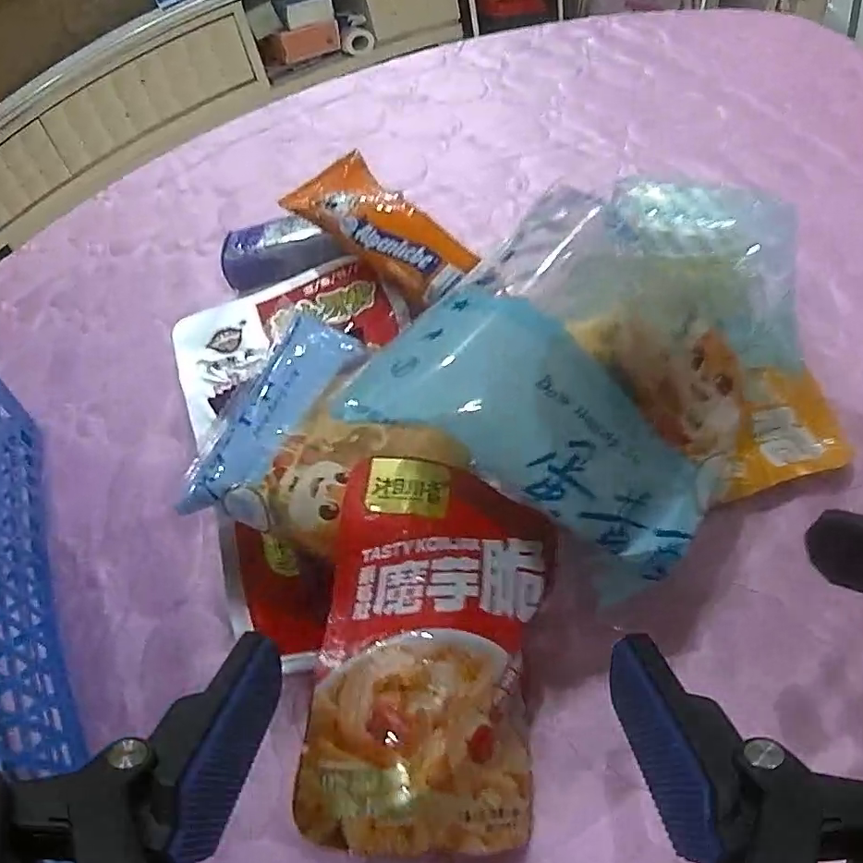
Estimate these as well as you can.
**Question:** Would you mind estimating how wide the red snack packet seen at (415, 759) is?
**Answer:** 1.8 inches

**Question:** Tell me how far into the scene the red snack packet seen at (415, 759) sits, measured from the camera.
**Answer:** 4.3 inches

